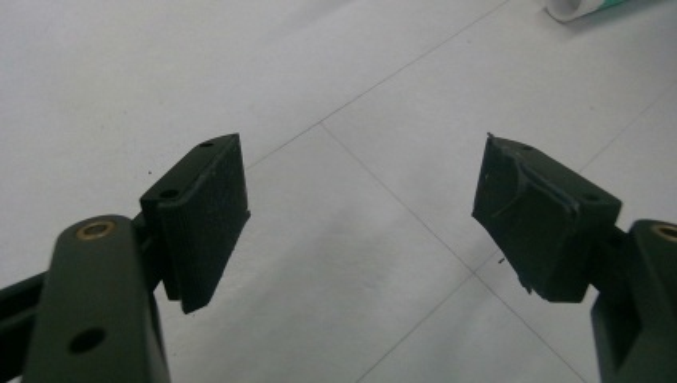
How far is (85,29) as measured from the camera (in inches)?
8.10

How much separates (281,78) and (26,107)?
13.1cm

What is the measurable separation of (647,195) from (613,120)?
1.51 inches

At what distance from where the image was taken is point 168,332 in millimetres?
119

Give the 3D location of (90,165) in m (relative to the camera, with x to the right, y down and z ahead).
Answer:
(-0.113, -0.012, 0.156)

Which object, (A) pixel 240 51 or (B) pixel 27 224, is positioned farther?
(A) pixel 240 51

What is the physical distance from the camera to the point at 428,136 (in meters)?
0.15

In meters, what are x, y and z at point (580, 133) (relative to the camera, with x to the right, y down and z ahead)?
(0.106, -0.026, 0.150)

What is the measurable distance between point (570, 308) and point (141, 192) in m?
0.17

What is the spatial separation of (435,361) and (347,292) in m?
0.04

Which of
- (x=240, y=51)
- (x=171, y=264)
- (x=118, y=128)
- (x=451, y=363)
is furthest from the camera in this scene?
(x=240, y=51)

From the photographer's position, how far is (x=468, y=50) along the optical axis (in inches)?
7.09

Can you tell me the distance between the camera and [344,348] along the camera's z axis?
0.374 ft

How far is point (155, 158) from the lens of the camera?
6.14 inches

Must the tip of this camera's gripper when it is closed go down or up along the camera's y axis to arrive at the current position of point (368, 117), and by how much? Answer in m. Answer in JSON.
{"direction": "up", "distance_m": 0.030}

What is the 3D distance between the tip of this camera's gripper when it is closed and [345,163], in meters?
0.04

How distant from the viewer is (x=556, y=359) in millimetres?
109

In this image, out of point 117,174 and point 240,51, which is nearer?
point 117,174

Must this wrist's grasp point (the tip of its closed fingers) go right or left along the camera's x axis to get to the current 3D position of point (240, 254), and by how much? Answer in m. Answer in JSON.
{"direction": "left", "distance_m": 0.042}

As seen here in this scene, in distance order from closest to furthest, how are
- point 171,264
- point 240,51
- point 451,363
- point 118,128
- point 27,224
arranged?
point 171,264 → point 451,363 → point 27,224 → point 118,128 → point 240,51

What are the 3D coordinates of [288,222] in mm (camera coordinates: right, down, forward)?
(-20, 12, 137)

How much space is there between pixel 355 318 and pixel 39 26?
0.25 meters

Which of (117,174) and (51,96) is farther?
(51,96)

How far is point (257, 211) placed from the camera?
0.14m

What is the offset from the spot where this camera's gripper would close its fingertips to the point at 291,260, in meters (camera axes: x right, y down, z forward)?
(-0.022, 0.030, 0.022)

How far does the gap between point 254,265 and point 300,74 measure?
0.10 metres

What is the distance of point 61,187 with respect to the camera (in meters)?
0.15
